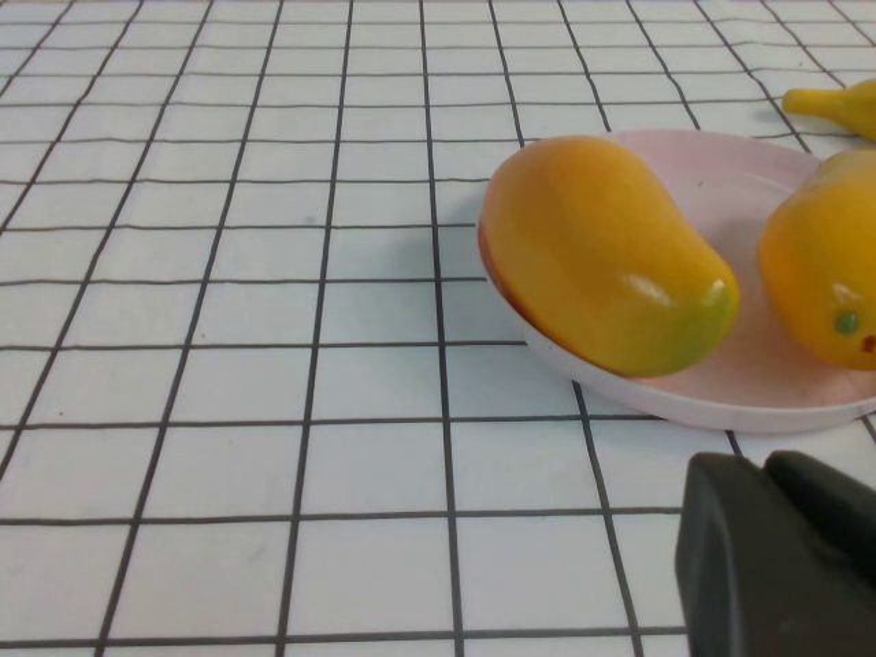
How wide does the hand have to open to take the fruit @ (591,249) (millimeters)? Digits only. 63
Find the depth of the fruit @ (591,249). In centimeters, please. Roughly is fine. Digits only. 27
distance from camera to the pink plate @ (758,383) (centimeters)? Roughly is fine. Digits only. 30
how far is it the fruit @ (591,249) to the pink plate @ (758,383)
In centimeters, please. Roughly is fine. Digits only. 8
